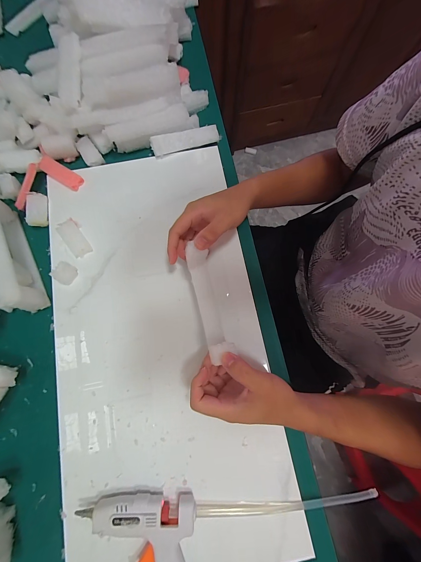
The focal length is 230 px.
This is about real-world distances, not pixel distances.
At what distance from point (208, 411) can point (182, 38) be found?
0.66 metres

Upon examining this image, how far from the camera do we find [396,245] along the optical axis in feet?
0.80

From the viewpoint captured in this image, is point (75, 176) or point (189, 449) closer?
point (189, 449)

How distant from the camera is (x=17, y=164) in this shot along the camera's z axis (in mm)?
376

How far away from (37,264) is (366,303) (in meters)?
0.47

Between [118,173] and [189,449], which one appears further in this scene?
[118,173]

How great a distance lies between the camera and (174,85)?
1.200ft

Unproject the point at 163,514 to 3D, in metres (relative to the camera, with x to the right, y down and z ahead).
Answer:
(-0.056, 0.279, 0.272)

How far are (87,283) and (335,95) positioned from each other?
128.7 centimetres

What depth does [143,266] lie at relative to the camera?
36.0 cm

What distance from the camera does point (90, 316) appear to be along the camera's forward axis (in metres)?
0.34

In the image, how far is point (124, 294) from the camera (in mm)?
346

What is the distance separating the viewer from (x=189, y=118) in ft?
1.28

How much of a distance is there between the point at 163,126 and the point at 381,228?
14.10 inches

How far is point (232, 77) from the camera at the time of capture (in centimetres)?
80.4

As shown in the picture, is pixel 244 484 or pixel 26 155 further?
pixel 26 155

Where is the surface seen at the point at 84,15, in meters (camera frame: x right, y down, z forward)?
(-0.186, -0.391, 0.335)

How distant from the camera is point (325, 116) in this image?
1111 millimetres

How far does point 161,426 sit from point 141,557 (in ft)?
0.45

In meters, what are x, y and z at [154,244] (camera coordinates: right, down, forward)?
(-0.090, -0.058, 0.366)

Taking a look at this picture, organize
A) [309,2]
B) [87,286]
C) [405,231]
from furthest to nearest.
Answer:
[309,2]
[87,286]
[405,231]

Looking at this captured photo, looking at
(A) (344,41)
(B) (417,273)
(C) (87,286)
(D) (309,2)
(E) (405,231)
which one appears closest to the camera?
(B) (417,273)

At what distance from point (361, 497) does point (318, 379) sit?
34.4cm
